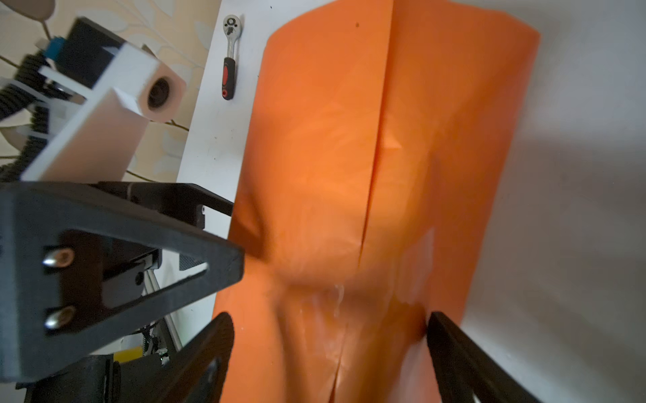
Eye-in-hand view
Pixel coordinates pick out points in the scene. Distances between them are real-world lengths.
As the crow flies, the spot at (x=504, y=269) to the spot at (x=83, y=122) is 20.9 centimetres.
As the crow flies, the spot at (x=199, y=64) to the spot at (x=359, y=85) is 64.3 centimetres.
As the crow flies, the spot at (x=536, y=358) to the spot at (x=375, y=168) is 11.7 centimetres.
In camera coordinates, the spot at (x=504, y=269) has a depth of 11.7 centimetres.
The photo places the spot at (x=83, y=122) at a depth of 9.7 centimetres.
